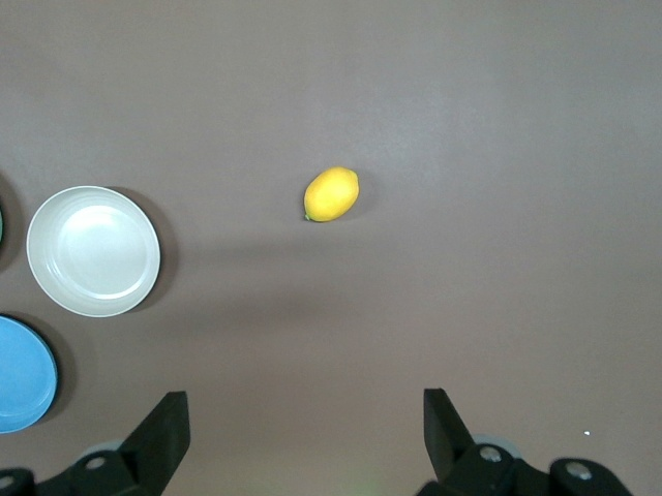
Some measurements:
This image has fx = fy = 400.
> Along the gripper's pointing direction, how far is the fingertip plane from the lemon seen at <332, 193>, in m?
0.386 m.
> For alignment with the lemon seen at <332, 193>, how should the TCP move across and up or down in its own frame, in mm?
Right 13 mm / up 91 mm.
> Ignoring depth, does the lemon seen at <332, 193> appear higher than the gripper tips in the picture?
Yes.
